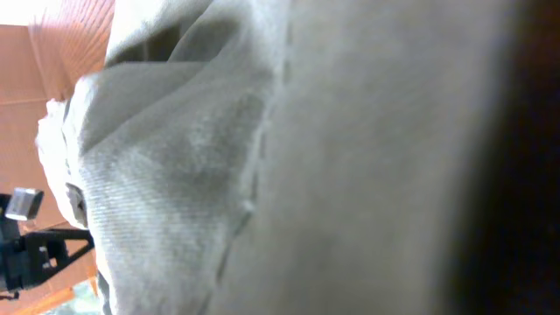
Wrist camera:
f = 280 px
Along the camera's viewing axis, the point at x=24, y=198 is 38.7 cm out.
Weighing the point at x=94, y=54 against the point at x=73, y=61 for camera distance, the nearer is the point at x=94, y=54.
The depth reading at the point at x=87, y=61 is 27.0 cm.
